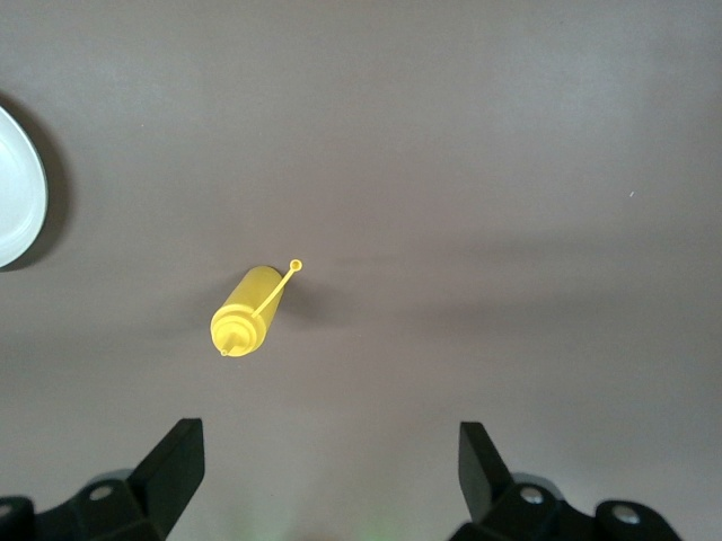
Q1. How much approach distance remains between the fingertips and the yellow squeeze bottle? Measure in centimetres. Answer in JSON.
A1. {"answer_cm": 21}

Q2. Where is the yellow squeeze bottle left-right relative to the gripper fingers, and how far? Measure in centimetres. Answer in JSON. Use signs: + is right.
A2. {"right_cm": -9}

